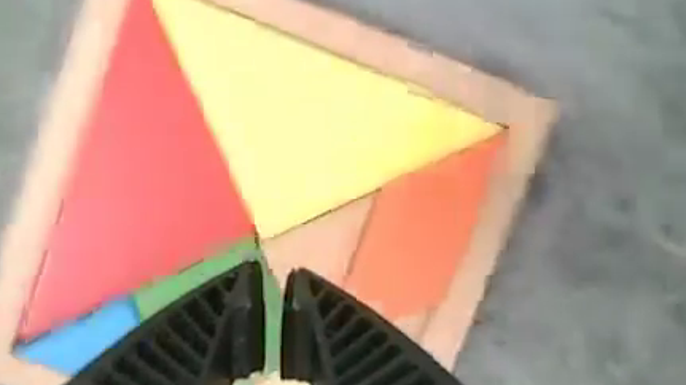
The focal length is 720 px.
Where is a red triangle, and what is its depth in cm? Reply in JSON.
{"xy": [152, 204], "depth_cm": 18.3}
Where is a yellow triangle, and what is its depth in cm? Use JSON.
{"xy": [314, 129], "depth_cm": 18.3}
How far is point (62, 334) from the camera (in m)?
0.19
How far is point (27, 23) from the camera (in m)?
0.19
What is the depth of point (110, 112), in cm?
18.1
